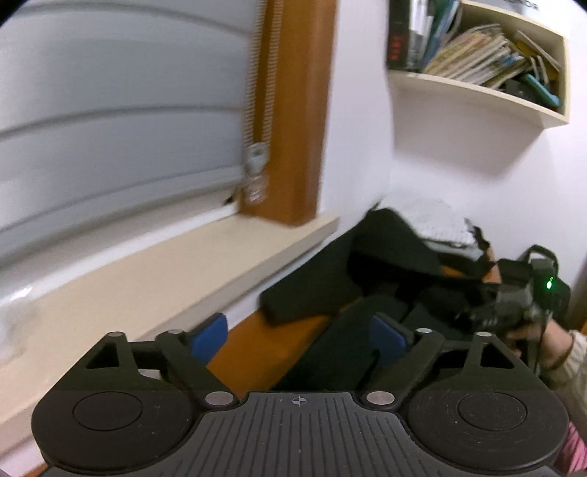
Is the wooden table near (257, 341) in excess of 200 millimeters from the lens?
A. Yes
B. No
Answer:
A.
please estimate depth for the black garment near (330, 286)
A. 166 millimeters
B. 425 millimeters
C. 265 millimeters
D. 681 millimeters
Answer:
B.
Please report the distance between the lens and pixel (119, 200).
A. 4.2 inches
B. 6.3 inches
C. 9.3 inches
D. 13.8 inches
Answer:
C.
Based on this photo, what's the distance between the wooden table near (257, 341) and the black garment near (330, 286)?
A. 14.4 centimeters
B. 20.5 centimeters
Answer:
A.
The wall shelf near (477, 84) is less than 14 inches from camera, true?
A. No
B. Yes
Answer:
A.
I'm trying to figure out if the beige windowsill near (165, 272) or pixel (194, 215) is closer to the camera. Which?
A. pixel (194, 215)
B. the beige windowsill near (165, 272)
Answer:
B.
